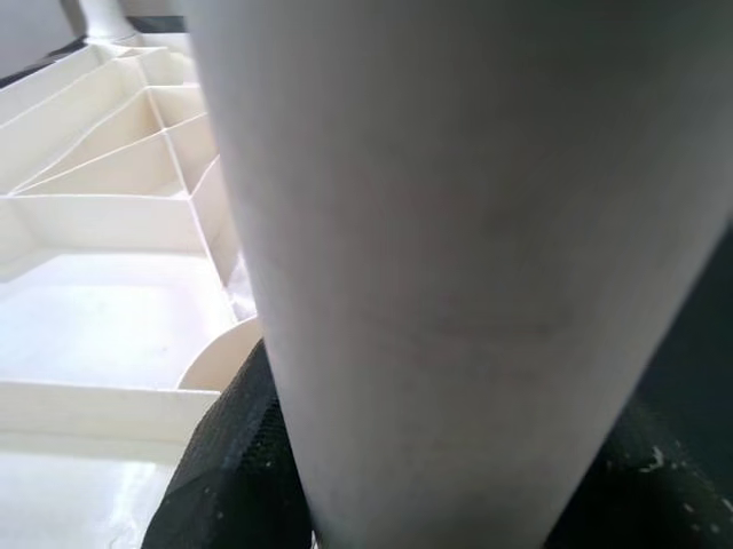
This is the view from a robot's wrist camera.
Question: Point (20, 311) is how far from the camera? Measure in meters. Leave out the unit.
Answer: 0.242

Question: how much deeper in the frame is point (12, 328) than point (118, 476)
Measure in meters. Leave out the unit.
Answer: 0.069

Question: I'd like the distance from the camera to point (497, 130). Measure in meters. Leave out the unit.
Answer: 0.041

